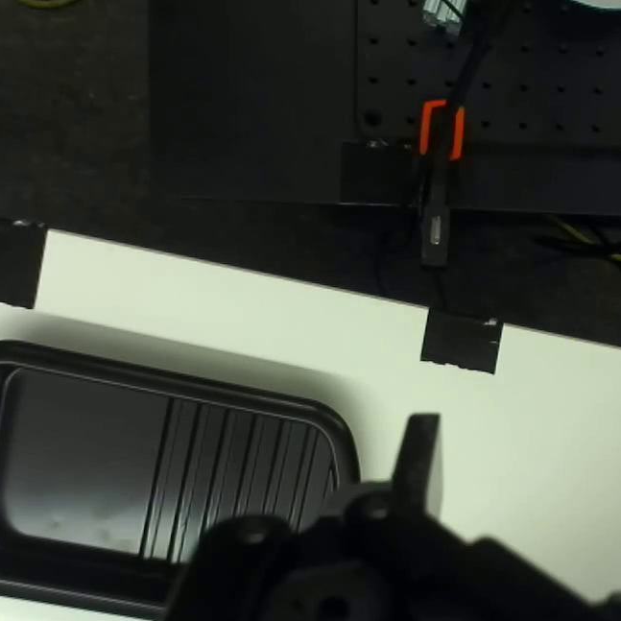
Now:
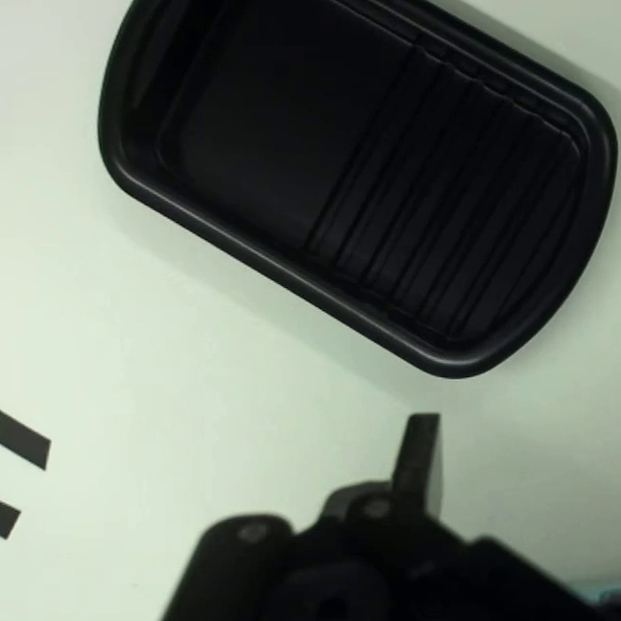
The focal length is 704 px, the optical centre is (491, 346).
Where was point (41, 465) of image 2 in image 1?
out of view
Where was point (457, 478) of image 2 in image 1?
out of view
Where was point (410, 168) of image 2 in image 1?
[202, 480]
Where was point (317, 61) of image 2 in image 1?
[98, 424]
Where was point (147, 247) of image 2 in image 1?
[5, 608]
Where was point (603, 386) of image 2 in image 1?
hidden
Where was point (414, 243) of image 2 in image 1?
hidden
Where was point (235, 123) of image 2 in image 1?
[46, 490]
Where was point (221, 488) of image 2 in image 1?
out of view
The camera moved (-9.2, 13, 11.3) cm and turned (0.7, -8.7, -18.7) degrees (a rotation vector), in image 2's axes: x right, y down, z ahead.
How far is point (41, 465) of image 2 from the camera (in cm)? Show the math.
Match in image 1: out of view, so can't triangulate
Depth by eye: about 40.0 cm
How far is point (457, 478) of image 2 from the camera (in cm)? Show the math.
Match in image 1: out of view, so can't triangulate
Depth by eye: about 37.1 cm
